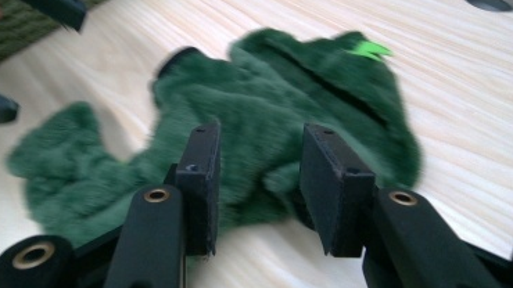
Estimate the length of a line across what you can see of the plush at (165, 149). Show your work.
Physical span ≈ 23.7 cm
Opposite edges: (26, 184), (398, 93)
Span in pixels = sqrt((398 - 26)^2 + (184 - 93)^2) = 383 px
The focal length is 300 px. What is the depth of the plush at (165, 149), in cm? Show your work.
Depth = focal length * physical span / span in pixels = 300 * 23.7 / 383 = 18.6 cm
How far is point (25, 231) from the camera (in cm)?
19.8
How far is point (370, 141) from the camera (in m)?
0.175
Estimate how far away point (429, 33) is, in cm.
23.6
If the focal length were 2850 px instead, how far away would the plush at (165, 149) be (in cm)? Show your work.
Depth = focal length * physical span / span in pixels = 2850 * 23.7 / 383 = 176.4 cm
